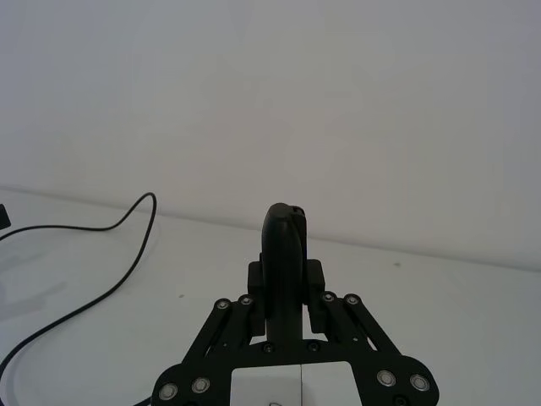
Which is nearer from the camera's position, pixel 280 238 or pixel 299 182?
pixel 280 238

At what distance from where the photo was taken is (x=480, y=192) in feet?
1.32

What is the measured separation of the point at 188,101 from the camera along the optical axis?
0.46 meters

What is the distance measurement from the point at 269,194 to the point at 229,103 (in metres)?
0.14

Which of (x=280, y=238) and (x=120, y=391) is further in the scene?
(x=120, y=391)

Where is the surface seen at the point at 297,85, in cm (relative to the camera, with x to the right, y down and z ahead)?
(3.1, -14.5, 41.1)

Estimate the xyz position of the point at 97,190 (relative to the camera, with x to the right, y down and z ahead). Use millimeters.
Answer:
(-304, -21, 576)

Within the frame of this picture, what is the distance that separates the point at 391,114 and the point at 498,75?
110 mm

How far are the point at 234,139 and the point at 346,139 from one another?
0.15 meters

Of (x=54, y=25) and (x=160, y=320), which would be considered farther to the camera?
(x=54, y=25)

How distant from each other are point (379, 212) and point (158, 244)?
11.45 inches

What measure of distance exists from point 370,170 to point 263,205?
16.1cm

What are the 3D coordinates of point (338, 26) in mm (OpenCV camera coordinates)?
(74, -198, 370)

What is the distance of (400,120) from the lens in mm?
391

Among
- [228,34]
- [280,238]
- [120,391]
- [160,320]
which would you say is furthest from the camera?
[228,34]

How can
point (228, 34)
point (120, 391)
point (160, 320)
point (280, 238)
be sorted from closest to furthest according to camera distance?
point (280, 238) → point (120, 391) → point (160, 320) → point (228, 34)

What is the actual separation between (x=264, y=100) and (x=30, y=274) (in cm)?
33.6

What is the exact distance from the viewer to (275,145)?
45.2cm

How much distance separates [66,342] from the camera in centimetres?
28.5

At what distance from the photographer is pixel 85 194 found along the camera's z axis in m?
0.58

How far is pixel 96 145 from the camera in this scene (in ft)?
1.76

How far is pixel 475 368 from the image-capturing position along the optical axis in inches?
11.21

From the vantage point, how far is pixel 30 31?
481 millimetres
